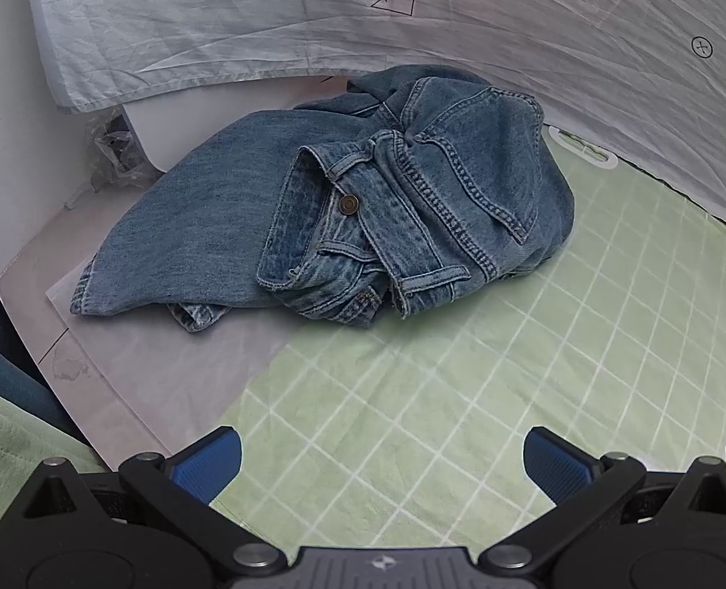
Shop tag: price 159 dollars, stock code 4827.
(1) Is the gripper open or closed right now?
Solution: The gripper is open, with its two fingers spread wide apart.
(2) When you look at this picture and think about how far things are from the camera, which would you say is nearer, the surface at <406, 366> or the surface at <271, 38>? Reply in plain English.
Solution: It looks like the surface at <406, 366> is nearer.
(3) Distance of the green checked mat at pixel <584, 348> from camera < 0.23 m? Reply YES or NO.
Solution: NO
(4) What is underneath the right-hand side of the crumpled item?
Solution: A light green mat with a white grid pattern is under it.
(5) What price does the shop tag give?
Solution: 159 dollars
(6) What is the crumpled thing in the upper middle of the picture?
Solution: It is a pair of blue denim jeans.
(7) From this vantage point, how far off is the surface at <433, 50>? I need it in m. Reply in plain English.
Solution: I'd say 0.491 m.
